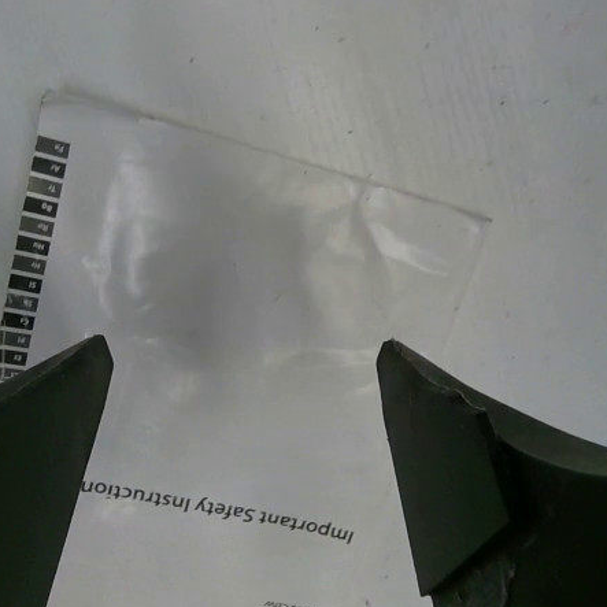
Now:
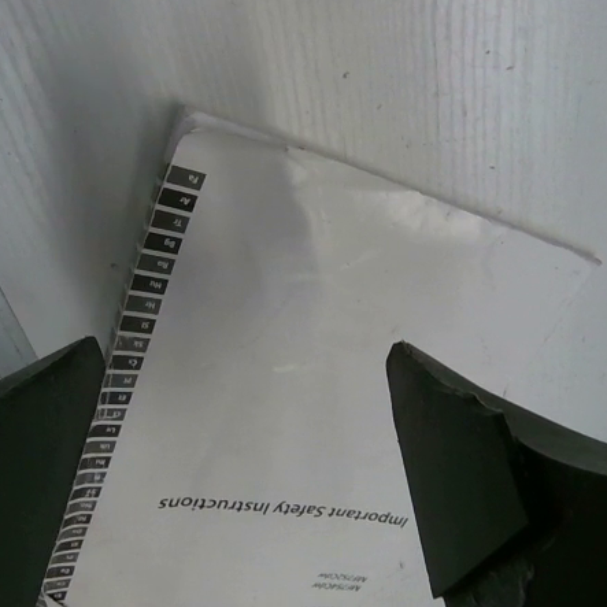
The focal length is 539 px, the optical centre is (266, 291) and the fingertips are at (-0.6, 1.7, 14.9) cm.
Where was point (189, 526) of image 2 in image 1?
[106, 520]
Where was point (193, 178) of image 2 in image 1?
[59, 148]
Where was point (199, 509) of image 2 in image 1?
[114, 498]
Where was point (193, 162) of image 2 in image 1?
[57, 133]
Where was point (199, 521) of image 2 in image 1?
[116, 513]
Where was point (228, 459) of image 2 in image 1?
[136, 440]
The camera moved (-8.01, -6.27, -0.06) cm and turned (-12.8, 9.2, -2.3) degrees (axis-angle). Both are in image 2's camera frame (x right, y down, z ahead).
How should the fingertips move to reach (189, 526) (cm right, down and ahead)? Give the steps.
Match in image 1: (106, 520)
Lens distortion: small
With the camera's turn undone = (106, 520) rotated by (12.8, -9.2, 2.3) degrees = (14, 389)
Parallax in x = 14 - 189 = -175 px
Pixels from centre = 14 - 266 = -252 px
Depth = (focal length * move right - pixels from centre * move ahead) / parallax = (539 * (-8.01) - (-252) * (-0.06)) / (-175) = (-4317.39 - 15.12) / (-175) = -4332.51 / (-175) = 24.8 cm
Right of the camera = (x - centre x) * depth / focal length = (189 - 266) * 24.8 / 539 = -3.5 cm
Down from the camera = (y - centre y) * depth / focal length = (526 - 291) * 24.8 / 539 = 10.8 cm
Offset = (right, down, depth) - fingertips = (-3.5, 10.8, 24.8) - (-0.6, 1.7, 14.9) = (-2.9, 9.1, 9.9) cm
Between the fingers? no
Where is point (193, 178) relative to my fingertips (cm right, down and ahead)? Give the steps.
Match in image 1: (59, 148)
Lens distortion: small
With the camera's turn undone = (59, 148) rotated by (12.8, -9.2, 2.3) degrees = (-65, -23)
Parallax in x = -65 - 193 = -258 px
Pixels from centre = -65 - 266 = -331 px
Depth = (focal length * move right - pixels from centre * move ahead) / parallax = (539 * (-8.01) - (-331) * (-0.06)) / (-258) = (-4317.39 - 19.86) / (-258) = -4337.25 / (-258) = 16.8 cm
Right of the camera = (x - centre x) * depth / focal length = (193 - 266) * 16.8 / 539 = -2.3 cm
Down from the camera = (y - centre y) * depth / focal length = (178 - 291) * 16.8 / 539 = -3.5 cm
Offset = (right, down, depth) - fingertips = (-2.3, -3.5, 16.8) - (-0.6, 1.7, 14.9) = (-1.7, -5.2, 1.9) cm
Between the fingers? no
